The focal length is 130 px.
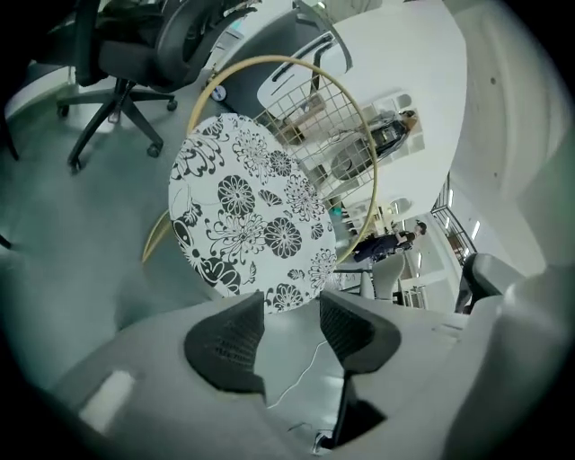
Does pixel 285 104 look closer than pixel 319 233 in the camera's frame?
No

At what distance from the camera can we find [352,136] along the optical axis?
42.36 inches

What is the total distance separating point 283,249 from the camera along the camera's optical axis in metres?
0.266

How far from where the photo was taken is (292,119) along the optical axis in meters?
1.370

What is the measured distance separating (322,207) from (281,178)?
0.524 feet

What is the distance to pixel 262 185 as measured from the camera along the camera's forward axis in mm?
275

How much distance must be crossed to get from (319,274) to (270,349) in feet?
2.365

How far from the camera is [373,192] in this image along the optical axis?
1.423ft

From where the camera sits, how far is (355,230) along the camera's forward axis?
10.373 ft

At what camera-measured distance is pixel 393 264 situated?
858 mm

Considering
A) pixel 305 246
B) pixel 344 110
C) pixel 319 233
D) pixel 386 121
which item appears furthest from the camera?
pixel 344 110

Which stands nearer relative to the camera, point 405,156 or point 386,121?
point 386,121

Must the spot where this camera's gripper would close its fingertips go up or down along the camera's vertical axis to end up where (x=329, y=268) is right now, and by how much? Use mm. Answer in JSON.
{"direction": "down", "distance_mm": 43}

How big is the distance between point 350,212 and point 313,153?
1.863 meters

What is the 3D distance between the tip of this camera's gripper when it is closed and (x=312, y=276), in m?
0.180

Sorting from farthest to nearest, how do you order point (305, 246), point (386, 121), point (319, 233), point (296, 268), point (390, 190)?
point (390, 190), point (386, 121), point (319, 233), point (305, 246), point (296, 268)

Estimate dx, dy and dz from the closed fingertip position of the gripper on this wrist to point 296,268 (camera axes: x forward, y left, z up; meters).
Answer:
(0.156, -0.007, -0.028)

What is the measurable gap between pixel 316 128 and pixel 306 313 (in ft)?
7.972

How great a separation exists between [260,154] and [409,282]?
4.630 metres

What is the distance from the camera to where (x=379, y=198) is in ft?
7.759

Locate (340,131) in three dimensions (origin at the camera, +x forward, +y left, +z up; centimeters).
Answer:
(113.8, -51.9, 95.8)

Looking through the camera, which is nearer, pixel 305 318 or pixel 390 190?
pixel 305 318

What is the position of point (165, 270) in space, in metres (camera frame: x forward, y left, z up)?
(0.389, 0.453, -0.159)

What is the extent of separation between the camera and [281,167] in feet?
1.160

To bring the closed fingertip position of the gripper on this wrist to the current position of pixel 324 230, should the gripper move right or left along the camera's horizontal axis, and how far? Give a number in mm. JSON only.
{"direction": "right", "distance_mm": 94}

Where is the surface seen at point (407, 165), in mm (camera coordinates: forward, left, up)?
(1741, -2001, 1049)

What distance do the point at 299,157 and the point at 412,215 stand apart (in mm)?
2953
